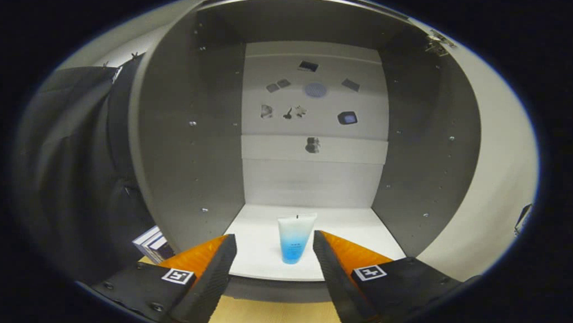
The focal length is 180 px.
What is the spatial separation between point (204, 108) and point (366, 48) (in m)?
0.439

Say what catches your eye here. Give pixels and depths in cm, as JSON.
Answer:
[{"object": "white-and-blue tube", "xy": [295, 239], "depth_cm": 25.5}, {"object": "cabinet", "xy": [192, 150], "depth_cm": 21.3}]

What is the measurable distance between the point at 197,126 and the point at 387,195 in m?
0.448

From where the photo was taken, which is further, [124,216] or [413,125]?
[124,216]

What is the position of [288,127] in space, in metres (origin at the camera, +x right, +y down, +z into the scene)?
(0.006, -0.083, 0.425)

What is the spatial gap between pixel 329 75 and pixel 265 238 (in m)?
0.414

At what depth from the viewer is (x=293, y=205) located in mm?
475

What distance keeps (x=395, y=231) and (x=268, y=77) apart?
48.6 cm

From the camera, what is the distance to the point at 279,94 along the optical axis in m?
0.408

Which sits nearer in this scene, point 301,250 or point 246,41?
point 301,250

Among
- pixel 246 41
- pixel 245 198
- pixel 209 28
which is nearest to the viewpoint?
pixel 209 28

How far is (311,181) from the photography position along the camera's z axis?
1.489ft

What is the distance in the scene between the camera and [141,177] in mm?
122

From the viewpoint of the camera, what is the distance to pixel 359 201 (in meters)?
0.461

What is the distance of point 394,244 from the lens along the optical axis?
0.307 meters

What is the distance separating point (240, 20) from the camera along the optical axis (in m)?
0.274

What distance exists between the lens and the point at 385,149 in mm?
415

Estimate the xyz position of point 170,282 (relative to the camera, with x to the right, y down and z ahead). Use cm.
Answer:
(-5.8, 6.4, 5.9)
